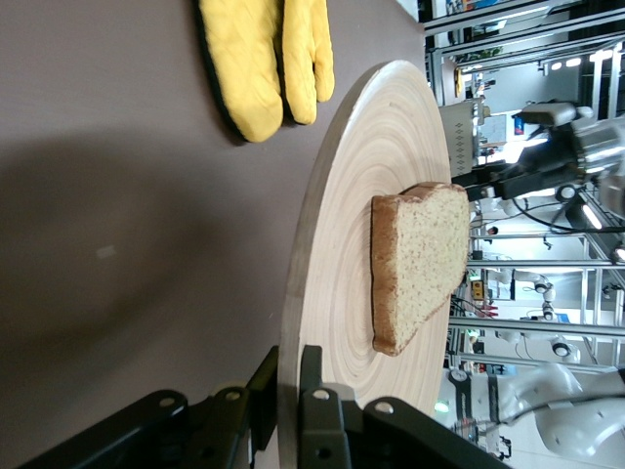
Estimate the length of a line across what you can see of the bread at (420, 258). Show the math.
Physical size ≈ 10.9 cm
Opposite edges: (420, 184), (420, 323)
Apparent size = 323 - 184 = 139 px
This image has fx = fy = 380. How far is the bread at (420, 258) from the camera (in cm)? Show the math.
Distance from the camera = focal length * physical size / apparent size = 380 * 10.9 / 139 = 29.8 cm
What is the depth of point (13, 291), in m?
0.172
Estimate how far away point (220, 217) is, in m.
0.308
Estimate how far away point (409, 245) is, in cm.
26.5
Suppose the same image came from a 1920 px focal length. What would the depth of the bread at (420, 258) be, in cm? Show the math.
Distance from the camera = focal length * physical size / apparent size = 1920 * 10.9 / 139 = 150.6 cm
